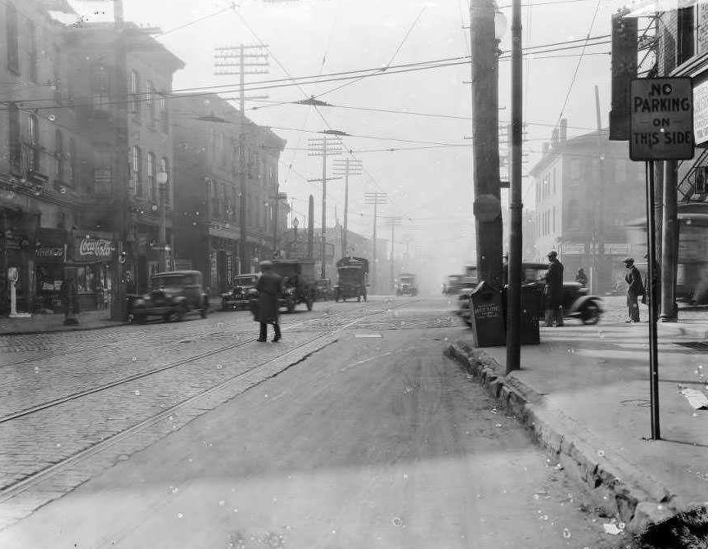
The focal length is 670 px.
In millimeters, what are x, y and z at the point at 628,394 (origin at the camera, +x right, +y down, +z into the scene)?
(2791, 1225, 6798)

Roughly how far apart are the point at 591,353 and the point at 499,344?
153 centimetres

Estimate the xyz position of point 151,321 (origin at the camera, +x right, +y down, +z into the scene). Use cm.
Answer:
(-651, 152, 2163)

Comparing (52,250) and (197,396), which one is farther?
(52,250)

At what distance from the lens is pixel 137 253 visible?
29.6 metres

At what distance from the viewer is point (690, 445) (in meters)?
4.69

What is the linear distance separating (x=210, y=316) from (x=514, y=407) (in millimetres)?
18492

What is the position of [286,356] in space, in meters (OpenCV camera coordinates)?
(-1.16, 1.40, 11.50)

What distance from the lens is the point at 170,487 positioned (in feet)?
14.4

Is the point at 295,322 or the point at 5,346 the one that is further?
the point at 295,322

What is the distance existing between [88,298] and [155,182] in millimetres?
6866

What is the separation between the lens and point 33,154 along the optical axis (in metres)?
20.2

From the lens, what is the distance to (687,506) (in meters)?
3.49

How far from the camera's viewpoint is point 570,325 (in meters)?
16.5

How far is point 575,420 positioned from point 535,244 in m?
42.2

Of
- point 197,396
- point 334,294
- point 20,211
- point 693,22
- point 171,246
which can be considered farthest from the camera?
point 334,294

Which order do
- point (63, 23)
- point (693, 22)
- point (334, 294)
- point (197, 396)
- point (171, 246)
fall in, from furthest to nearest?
point (334, 294), point (171, 246), point (693, 22), point (197, 396), point (63, 23)

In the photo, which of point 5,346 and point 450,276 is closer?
point 5,346

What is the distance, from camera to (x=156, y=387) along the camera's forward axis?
829 centimetres

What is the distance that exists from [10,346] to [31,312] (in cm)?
869

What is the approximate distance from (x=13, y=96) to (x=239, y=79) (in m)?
7.67

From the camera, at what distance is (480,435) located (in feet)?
19.5

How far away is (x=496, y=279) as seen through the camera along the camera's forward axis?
1194 cm
